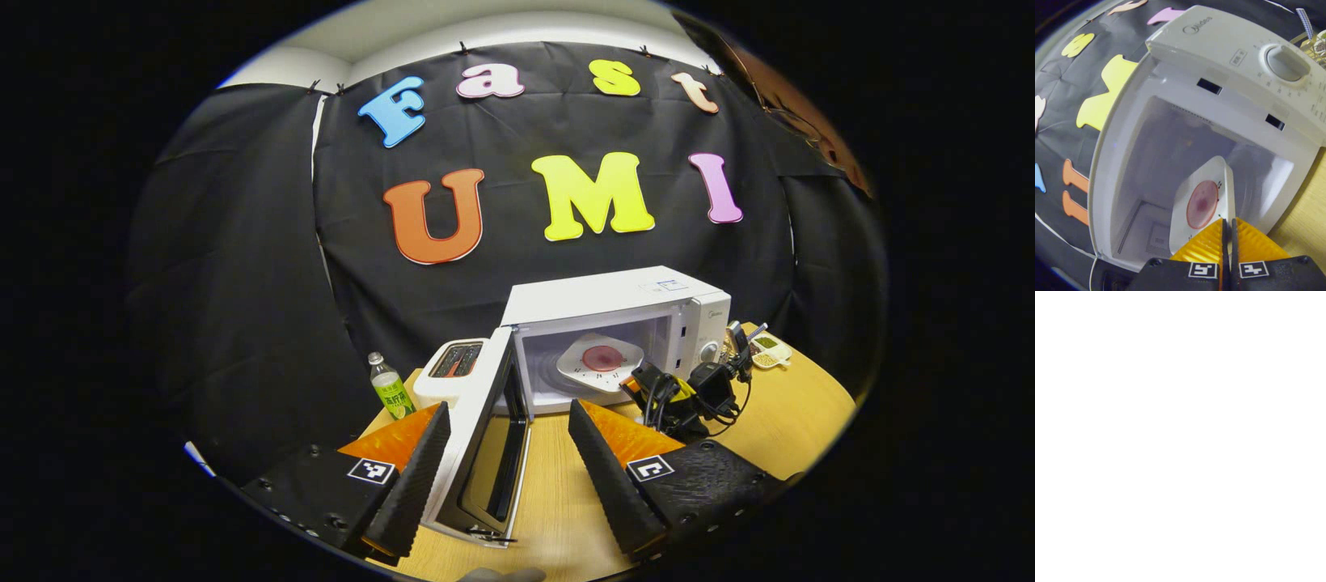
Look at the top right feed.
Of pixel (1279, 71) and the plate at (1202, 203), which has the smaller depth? Pixel (1279, 71).
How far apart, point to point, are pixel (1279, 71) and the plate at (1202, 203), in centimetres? About 18.7 centimetres.
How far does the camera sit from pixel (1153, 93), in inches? About 5.3 inches.
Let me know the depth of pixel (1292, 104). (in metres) About 0.104 metres.
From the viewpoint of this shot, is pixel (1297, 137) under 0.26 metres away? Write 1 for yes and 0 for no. 1
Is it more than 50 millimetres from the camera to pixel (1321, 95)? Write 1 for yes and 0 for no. 1
